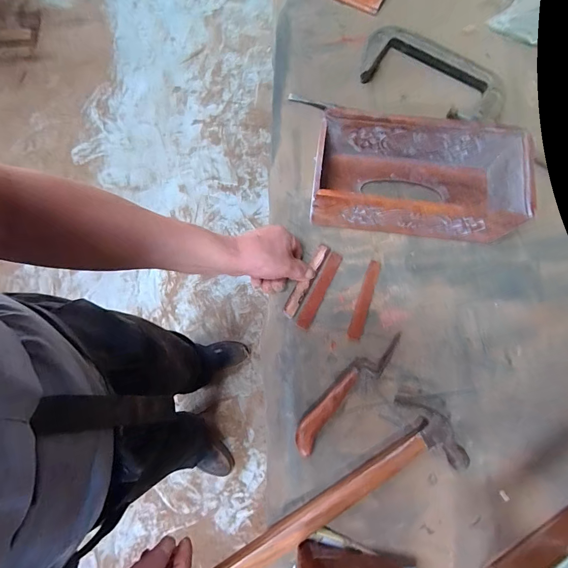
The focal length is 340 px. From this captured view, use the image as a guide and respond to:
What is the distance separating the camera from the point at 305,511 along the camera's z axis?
0.409m

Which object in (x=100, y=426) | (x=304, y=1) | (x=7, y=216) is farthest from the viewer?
(x=304, y=1)

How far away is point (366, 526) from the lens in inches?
16.49

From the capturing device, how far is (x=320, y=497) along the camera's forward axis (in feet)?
1.368

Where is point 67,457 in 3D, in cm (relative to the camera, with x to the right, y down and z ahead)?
(-18.8, 15.1, 29.4)

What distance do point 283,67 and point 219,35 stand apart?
1.322m

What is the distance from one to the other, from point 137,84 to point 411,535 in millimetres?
1814

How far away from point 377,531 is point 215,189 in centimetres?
125.5

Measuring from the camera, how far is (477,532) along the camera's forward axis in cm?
42.0

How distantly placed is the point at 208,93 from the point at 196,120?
0.461 feet

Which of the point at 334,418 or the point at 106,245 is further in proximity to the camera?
the point at 334,418

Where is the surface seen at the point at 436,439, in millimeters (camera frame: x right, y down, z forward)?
(189, 192, 419)

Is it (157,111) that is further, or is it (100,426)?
(157,111)

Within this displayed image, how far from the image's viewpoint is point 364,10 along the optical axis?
584 millimetres

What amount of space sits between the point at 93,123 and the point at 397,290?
1552mm

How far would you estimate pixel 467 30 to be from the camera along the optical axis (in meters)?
0.581

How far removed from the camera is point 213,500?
1137 millimetres

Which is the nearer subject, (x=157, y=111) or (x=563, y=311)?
(x=563, y=311)

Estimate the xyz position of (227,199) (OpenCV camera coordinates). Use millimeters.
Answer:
(-232, -344, 1384)

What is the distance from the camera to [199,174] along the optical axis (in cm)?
142.2

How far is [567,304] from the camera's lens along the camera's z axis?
47.8cm

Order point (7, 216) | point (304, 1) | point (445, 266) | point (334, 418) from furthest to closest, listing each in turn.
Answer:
1. point (304, 1)
2. point (445, 266)
3. point (334, 418)
4. point (7, 216)

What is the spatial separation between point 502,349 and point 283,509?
35.9 cm
